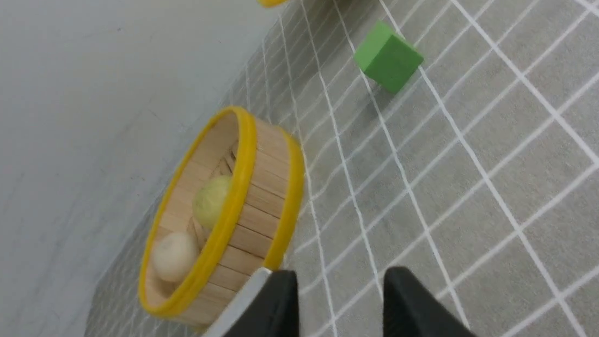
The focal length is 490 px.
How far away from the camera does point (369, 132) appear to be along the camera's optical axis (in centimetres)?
39.9

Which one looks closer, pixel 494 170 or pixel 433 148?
pixel 494 170

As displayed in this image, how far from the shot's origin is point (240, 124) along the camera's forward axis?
0.464 meters

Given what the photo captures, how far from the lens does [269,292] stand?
103mm

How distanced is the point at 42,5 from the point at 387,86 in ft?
1.930

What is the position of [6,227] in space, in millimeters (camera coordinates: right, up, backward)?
(-558, -113, -968)

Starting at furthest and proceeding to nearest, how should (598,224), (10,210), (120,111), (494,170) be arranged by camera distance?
(10,210)
(120,111)
(494,170)
(598,224)

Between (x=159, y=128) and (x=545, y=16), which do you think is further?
(x=159, y=128)

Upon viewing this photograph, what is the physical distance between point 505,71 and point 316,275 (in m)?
0.199

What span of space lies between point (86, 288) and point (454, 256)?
101.4cm

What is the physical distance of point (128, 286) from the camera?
2.941ft

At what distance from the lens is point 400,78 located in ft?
1.236

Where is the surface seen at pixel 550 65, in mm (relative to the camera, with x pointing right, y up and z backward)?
(137, 57, -267)

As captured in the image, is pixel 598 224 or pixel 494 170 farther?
pixel 494 170

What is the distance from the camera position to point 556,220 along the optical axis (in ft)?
0.743

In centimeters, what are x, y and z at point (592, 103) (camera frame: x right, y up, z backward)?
(14.2, 3.1, -23.6)

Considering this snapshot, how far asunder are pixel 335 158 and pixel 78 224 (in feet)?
2.423

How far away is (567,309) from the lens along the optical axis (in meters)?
0.205

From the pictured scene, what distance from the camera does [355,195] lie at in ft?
1.238

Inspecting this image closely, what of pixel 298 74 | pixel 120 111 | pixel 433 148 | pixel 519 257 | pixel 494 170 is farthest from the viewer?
pixel 120 111

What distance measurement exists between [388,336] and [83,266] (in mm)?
1072

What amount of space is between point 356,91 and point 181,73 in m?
0.455

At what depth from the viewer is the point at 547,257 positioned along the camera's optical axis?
222 millimetres
